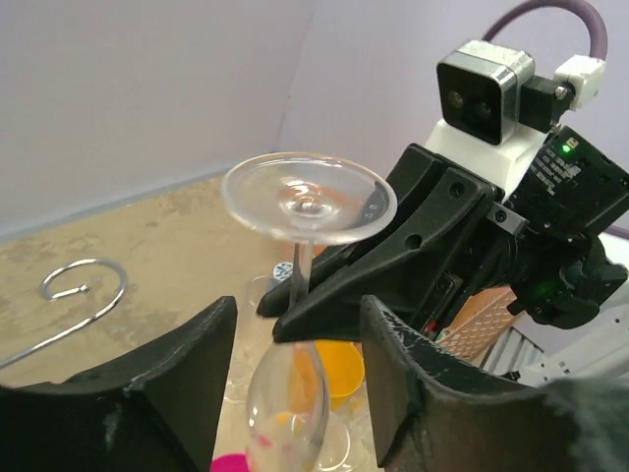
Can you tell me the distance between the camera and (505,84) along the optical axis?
170mm

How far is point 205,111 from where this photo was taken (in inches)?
31.83

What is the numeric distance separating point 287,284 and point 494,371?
0.690 metres

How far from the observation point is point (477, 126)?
197 mm

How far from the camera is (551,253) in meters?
0.273

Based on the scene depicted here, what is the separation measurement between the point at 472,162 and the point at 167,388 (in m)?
0.185

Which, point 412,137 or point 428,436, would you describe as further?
point 412,137

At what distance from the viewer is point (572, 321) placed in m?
0.286

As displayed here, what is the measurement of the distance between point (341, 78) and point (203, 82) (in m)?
0.314

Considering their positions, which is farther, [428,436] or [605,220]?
[605,220]

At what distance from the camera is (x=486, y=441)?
0.050 m

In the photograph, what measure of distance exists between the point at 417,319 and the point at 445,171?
81mm

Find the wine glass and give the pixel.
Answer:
[308, 198]

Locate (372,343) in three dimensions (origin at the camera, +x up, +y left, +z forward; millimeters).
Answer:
(-33, -17, 119)

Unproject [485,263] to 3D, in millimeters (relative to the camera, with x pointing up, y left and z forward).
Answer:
(-12, -87, 201)

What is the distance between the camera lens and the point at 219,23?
2.289 ft

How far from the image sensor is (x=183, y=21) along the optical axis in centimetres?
64.3

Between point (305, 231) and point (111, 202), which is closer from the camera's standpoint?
point (305, 231)
